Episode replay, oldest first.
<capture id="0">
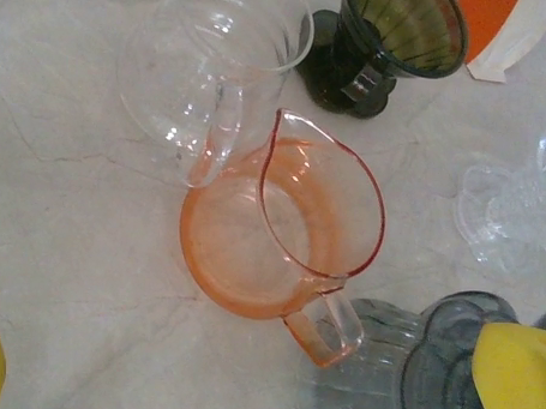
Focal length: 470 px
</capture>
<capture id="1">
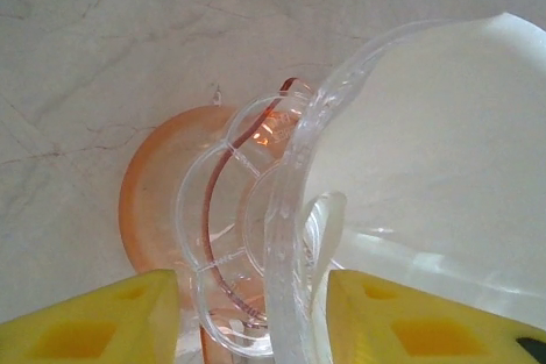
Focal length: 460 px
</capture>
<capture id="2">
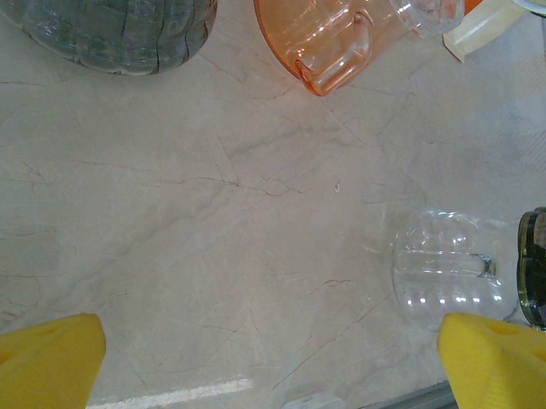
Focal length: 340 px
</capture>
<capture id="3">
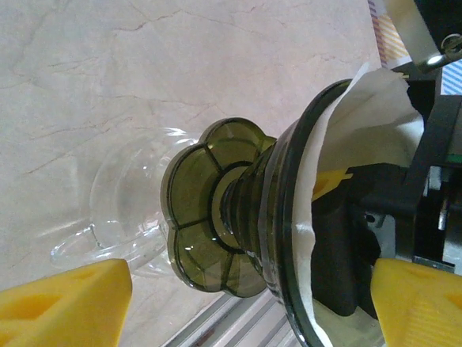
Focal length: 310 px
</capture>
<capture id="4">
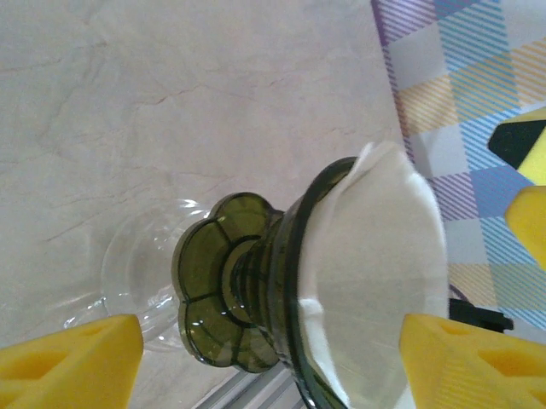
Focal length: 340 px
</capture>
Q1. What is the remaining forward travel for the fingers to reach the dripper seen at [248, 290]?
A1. 5cm

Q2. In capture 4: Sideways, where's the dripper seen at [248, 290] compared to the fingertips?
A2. Left: 1cm

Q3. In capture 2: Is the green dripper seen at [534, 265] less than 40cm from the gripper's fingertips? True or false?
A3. True

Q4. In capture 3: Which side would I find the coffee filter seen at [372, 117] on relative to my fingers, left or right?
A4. Right

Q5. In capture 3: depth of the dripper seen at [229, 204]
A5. 15cm

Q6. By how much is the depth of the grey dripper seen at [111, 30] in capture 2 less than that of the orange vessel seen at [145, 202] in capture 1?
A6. 9cm

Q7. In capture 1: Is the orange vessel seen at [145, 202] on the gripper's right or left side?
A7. Left

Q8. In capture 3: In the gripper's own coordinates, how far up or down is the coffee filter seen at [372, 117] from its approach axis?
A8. Up: 3cm

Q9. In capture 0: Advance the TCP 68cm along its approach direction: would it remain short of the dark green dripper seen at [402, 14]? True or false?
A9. False

